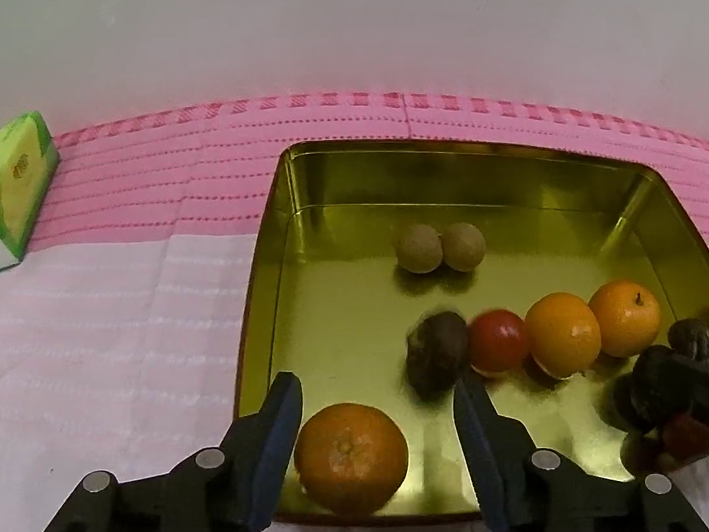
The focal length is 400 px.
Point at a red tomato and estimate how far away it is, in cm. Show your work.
Position in the image: (497, 343)
Edge pixels: (492, 310), (501, 375)
Size in the image = √((501 − 492)² + (375 − 310)²) = 66 px
Real size ≈ 2.8 cm
Depth = focal length × real size ÷ size in the image = 400 × 2.8 ÷ 66 = 17.0 cm
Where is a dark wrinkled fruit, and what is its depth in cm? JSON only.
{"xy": [437, 352], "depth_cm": 15.3}
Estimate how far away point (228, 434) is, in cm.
8.5
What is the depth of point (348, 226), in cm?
22.7
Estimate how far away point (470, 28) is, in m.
0.265
